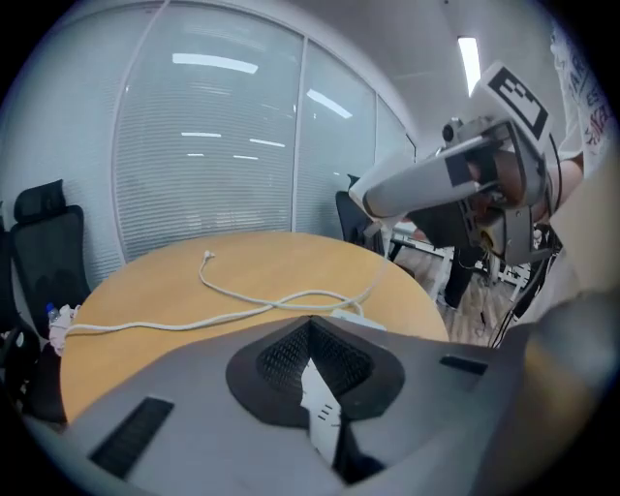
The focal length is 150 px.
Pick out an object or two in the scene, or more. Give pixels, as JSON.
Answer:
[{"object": "strip", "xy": [320, 417]}]

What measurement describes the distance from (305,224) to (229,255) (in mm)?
732

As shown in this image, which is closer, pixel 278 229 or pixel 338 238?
pixel 278 229

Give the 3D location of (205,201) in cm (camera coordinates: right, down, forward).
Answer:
(-55.2, -23.3, 67.2)

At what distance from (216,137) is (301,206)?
705 millimetres

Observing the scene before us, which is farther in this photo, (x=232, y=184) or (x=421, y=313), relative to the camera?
(x=232, y=184)

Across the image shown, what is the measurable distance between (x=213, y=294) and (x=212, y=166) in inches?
27.73

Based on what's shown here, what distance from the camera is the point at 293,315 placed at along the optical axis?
0.790 feet

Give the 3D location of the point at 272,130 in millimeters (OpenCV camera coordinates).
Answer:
(-224, -715, 754)

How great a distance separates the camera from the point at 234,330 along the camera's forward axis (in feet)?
0.637

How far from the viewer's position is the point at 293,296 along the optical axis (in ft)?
0.946

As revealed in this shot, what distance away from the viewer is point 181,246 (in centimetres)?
53.2

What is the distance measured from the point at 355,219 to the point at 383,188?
1.090 metres

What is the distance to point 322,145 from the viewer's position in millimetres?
1008

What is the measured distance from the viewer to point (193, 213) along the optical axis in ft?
2.120

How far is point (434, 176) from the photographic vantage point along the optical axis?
0.212 ft

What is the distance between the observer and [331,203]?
49.52 inches
